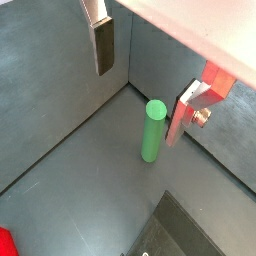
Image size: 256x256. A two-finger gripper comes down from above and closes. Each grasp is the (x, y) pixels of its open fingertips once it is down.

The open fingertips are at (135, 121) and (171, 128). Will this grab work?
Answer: Yes

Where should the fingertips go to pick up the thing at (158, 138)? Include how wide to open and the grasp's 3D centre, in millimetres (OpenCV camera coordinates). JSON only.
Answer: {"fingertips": [[137, 121], [169, 130]], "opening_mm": 54, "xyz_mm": [48, -4, 264]}

